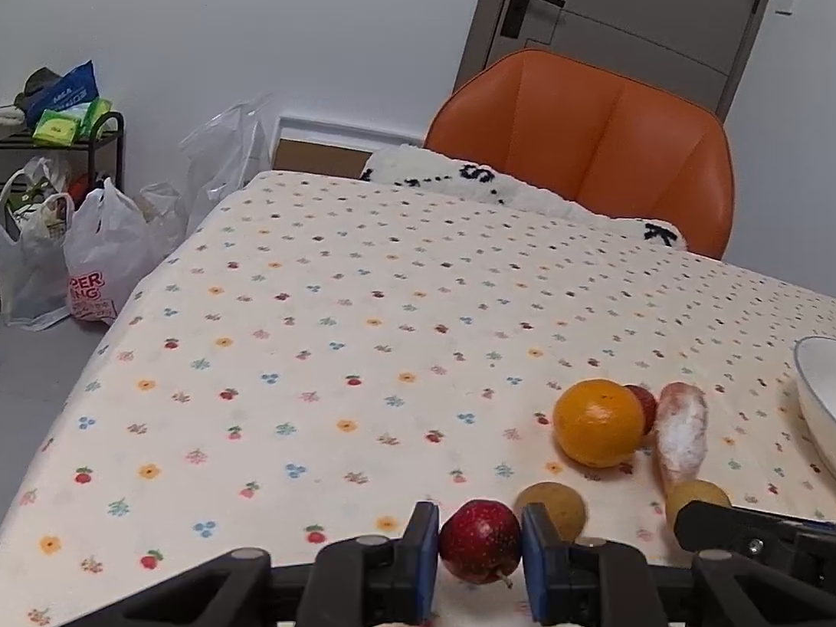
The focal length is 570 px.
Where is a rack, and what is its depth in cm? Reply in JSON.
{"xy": [27, 143], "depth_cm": 115.0}
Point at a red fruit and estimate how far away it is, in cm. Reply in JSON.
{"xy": [482, 538], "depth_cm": 14.0}
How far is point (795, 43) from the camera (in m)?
1.316
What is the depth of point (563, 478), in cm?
24.1
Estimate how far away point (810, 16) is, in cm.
124.1
